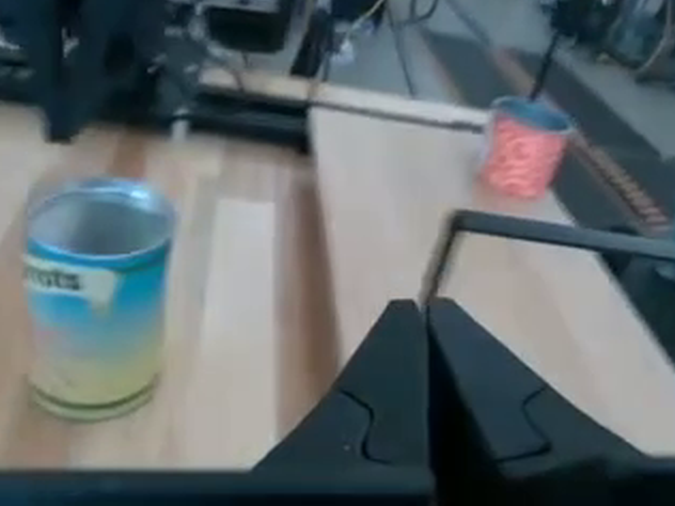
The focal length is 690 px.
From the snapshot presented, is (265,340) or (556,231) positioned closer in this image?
(556,231)

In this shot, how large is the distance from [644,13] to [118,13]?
4500 mm

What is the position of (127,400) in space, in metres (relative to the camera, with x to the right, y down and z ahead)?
(-0.105, 0.073, 0.348)

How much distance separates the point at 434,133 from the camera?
621 millimetres

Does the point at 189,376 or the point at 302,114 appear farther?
the point at 302,114

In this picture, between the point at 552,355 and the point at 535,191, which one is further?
the point at 535,191

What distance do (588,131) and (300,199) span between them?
3097 millimetres

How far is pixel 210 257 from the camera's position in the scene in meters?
0.473

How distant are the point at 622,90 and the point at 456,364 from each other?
173.80 inches

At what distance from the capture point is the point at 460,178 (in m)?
0.556

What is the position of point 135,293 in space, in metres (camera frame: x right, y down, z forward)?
(-0.089, 0.018, 0.308)

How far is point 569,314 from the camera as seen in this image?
423 millimetres

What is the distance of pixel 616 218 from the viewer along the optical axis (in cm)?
256.7

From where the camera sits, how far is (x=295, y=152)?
63.0cm

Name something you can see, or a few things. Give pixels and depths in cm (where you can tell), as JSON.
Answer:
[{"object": "reddish can", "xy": [526, 148], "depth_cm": 52.8}, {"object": "shelf", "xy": [475, 255], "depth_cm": 45.9}, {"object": "blue band", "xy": [99, 297]}]

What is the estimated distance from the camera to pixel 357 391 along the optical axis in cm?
7.3

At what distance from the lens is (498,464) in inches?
2.43

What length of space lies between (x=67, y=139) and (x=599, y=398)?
0.290 metres
